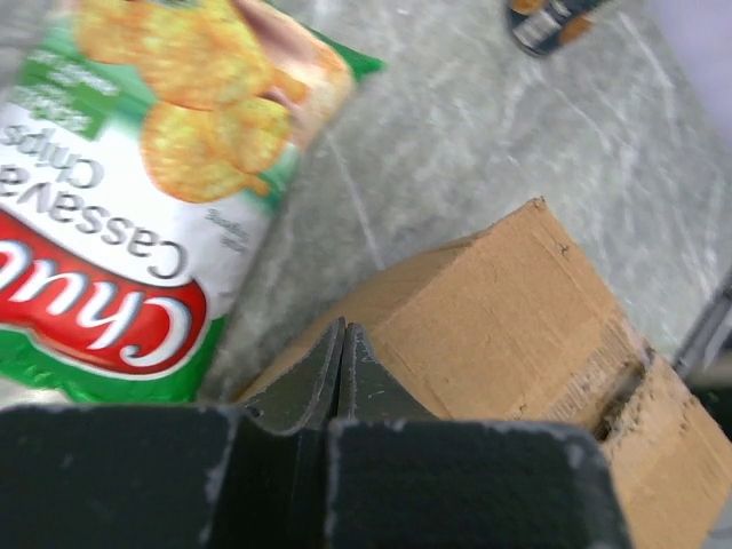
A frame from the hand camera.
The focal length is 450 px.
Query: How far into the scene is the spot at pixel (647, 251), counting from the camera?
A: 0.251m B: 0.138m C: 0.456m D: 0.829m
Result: C
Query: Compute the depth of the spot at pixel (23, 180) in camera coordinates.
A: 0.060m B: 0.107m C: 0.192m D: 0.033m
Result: C
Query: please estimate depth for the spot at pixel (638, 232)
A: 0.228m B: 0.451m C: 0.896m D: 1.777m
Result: B
